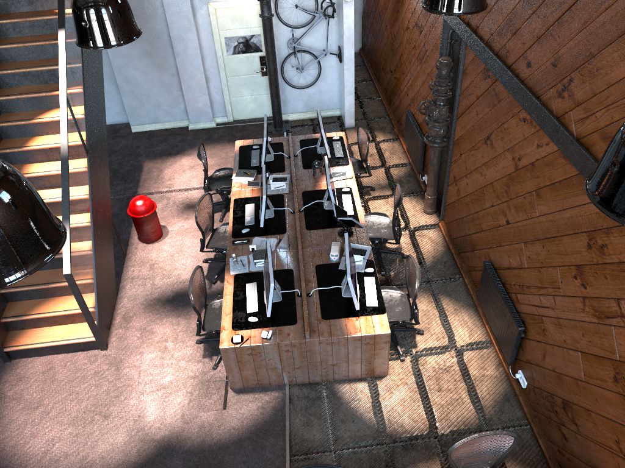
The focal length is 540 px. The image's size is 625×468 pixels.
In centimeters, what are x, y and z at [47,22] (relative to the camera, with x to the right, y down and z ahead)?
(-341, -273, 697)

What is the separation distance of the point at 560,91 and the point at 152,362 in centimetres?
505

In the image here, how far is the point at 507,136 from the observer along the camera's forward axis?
5329mm

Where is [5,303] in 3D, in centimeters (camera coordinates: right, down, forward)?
(-367, 84, 647)

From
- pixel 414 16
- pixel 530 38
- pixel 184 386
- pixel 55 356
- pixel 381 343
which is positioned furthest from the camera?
pixel 414 16

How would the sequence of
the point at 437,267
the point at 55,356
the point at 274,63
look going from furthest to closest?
1. the point at 274,63
2. the point at 437,267
3. the point at 55,356

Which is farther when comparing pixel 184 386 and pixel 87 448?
pixel 184 386

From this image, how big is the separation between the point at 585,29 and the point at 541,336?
2720 millimetres

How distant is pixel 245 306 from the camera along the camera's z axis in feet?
19.2

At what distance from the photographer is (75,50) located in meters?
6.60

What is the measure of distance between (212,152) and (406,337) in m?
5.24

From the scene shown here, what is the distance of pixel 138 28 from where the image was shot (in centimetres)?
375

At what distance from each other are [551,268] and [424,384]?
1.95 m

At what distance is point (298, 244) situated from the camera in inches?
254

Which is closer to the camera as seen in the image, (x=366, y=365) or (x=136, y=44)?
(x=366, y=365)

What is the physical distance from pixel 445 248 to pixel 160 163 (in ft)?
17.0

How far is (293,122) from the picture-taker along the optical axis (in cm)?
1046

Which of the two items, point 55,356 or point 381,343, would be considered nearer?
point 381,343

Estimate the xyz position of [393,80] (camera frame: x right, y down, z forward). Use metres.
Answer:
(1.50, -2.83, 9.94)

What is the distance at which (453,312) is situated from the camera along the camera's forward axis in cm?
660

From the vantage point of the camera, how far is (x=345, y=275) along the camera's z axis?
5878mm

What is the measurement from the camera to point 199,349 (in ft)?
20.9

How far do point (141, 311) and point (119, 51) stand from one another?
5.12 metres
